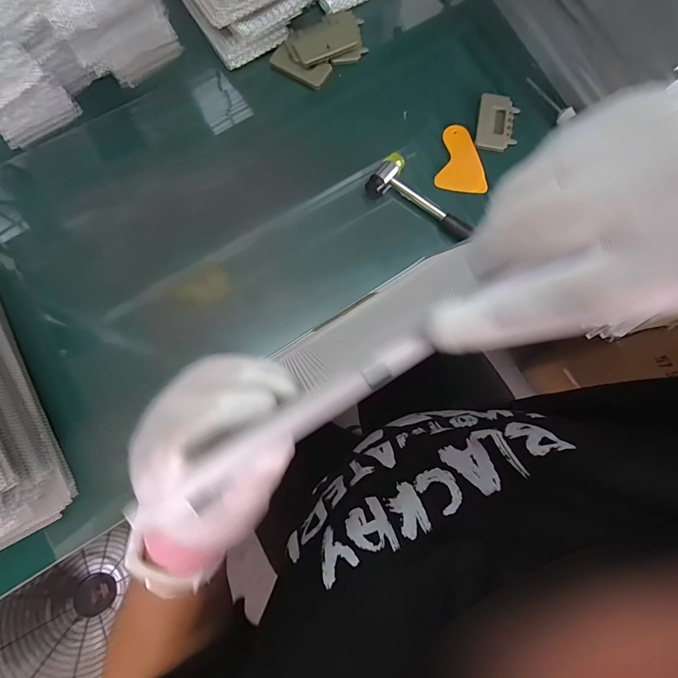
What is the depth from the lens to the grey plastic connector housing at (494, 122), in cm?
55.5
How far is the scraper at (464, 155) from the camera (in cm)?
54.2
